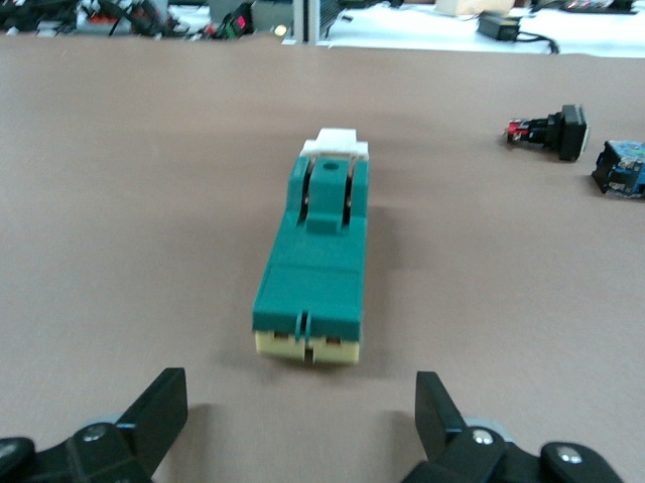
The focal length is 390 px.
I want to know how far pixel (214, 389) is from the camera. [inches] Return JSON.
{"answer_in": 6.2}

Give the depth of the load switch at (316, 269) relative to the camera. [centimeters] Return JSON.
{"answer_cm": 17.1}

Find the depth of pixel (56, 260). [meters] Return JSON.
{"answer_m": 0.217}

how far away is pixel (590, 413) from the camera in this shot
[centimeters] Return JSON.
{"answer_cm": 15.3}

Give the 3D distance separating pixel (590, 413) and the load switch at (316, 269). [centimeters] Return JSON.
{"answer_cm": 12.3}

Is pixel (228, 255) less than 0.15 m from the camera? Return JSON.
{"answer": false}

